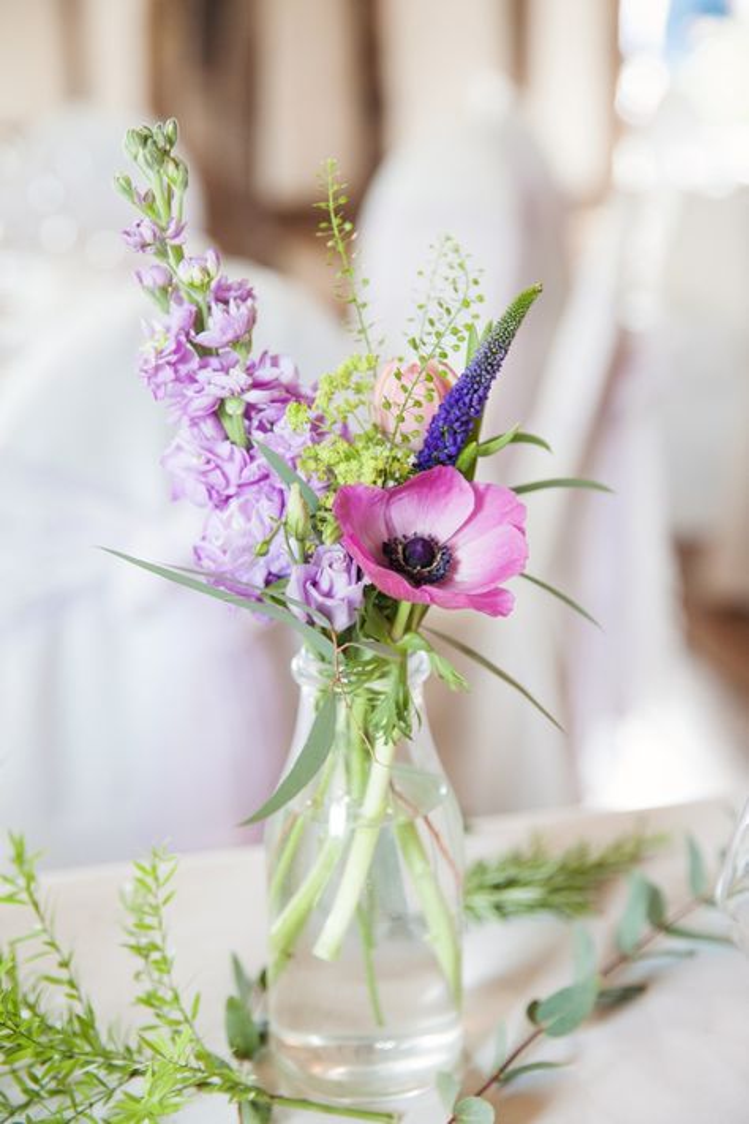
closer to camera (the flower bouquet at (354,603) vs the green foliage sprig at (550,878)) ... The flower bouquet
estimated depth of the point at (169,279) ... 680 mm
the lilac flower cluster at (204,405) distance from viewpoint ... 677 mm
the point at (169,279) → the clear glass vase at (367,898) length ... 228 mm
the clear glass vase at (367,898) z distance from camera ... 730 mm
the point at (357,868) depth from viewpoint ... 727 mm
